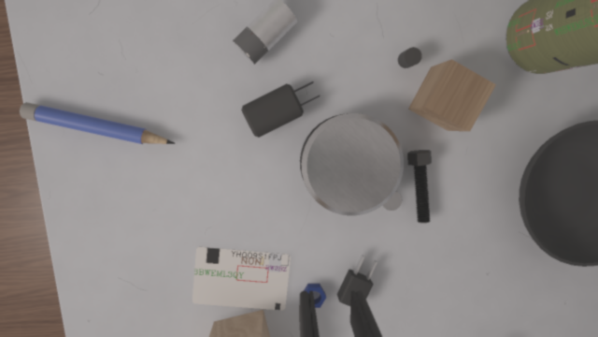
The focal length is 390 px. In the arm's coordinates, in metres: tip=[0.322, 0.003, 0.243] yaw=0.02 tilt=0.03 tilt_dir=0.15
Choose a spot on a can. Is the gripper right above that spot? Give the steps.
Can: pixel (351, 164)
Spot straight below the gripper: (299, 194)
Gap right in the picture ~ 0.041 m
Gap up in the picture ~ 0.032 m
Picture right, in the arm's axes = (cos(yaw), sin(yaw)) = (cos(0.02), sin(0.02)) = (1.000, 0.020)
Picture up, in the arm's axes = (-sin(yaw), cos(yaw)) = (-0.020, 1.000)
Move = gap right * picture right + gap up * picture up = 0.041 * (1.000, 0.020) + 0.032 * (-0.020, 1.000) = (0.040, 0.033) m
Goal = tip + move = (0.322, 0.003) + (0.040, 0.033) = (0.362, 0.036) m
Distance to move = sqrt(0.040**2 + 0.033**2) = 0.052 m
Lined up (within 0.02 m)? 0.052 >= 0.02, so no
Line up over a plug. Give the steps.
Plug: pixel (274, 109)
Spot straight below the gripper: (299, 194)
Gap right in the picture ~ -0.023 m
Gap up in the picture ~ 0.074 m
Picture right, in the arm's axes = (cos(yaw), sin(yaw)) = (cos(0.02), sin(0.02)) = (1.000, 0.020)
Picture up, in the arm's axes = (-sin(yaw), cos(yaw)) = (-0.020, 1.000)
Move = gap right * picture right + gap up * picture up = -0.023 * (1.000, 0.020) + 0.074 * (-0.020, 1.000) = (-0.024, 0.074) m
Goal = tip + move = (0.322, 0.003) + (-0.024, 0.074) = (0.298, 0.077) m
Distance to move = sqrt((-0.024)**2 + 0.074**2) = 0.078 m
Lined up before moving (within 0.02 m)? 0.078 >= 0.02, so no
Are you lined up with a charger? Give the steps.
Charger: pixel (355, 283)
Spot straight below the gripper: (299, 194)
Gap right in the picture ~ 0.050 m
Gap up in the picture ~ -0.076 m
Picture right, in the arm's axes = (cos(yaw), sin(yaw)) = (cos(0.02), sin(0.02)) = (1.000, 0.020)
Picture up, in the arm's axes = (-sin(yaw), cos(yaw)) = (-0.020, 1.000)
Move = gap right * picture right + gap up * picture up = 0.050 * (1.000, 0.020) + (-0.076) * (-0.020, 1.000) = (0.052, -0.075) m
Goal = tip + move = (0.322, 0.003) + (0.052, -0.075) = (0.374, -0.072) m
Distance to move = sqrt(0.052**2 + (-0.075)**2) = 0.091 m
Lined up (within 0.02 m)? 0.091 >= 0.02, so no
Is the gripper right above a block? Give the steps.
Block: pixel (451, 96)
Spot straight below the gripper: (299, 194)
Gap right in the picture ~ 0.118 m
Gap up in the picture ~ 0.087 m
Picture right, in the arm's axes = (cos(yaw), sin(yaw)) = (cos(0.02), sin(0.02)) = (1.000, 0.020)
Picture up, in the arm's axes = (-sin(yaw), cos(yaw)) = (-0.020, 1.000)
Move = gap right * picture right + gap up * picture up = 0.118 * (1.000, 0.020) + 0.087 * (-0.020, 1.000) = (0.116, 0.089) m
Goal = tip + move = (0.322, 0.003) + (0.116, 0.089) = (0.438, 0.092) m
Distance to move = sqrt(0.116**2 + 0.089**2) = 0.146 m
Lined up (within 0.02 m)? 0.146 >= 0.02, so no
